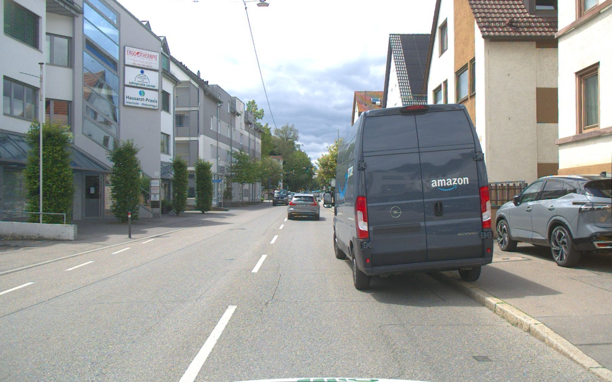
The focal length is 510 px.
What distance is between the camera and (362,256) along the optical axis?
7558 millimetres

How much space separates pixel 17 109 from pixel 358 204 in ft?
67.9

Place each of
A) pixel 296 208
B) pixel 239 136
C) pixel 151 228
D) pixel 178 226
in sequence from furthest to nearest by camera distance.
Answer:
pixel 239 136, pixel 296 208, pixel 178 226, pixel 151 228

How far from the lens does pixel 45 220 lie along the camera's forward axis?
1840cm

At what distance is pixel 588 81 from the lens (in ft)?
44.3

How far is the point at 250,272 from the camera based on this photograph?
10020 mm

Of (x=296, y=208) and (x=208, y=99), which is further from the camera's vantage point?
(x=208, y=99)

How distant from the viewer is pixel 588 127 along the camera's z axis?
13.4 meters

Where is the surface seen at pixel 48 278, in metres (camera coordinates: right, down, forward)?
(-5.16, 1.70, 10.13)

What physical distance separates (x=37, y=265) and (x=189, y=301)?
623 centimetres

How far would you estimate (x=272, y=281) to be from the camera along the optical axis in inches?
360

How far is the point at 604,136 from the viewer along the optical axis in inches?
492

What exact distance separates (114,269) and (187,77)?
1708 inches

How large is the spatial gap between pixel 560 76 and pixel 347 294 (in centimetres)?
1024

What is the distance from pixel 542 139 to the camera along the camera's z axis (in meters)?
20.4

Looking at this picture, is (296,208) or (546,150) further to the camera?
(296,208)

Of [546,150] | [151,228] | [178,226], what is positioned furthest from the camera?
[178,226]

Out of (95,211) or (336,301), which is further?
(95,211)

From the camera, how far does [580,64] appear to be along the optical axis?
44.3 feet

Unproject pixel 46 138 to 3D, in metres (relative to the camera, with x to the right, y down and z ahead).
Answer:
(-9.60, -1.70, 18.69)

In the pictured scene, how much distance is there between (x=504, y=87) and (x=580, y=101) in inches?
278

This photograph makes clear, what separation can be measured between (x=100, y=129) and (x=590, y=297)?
2604 cm

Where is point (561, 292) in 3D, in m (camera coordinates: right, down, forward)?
(3.55, 1.41, 7.30)
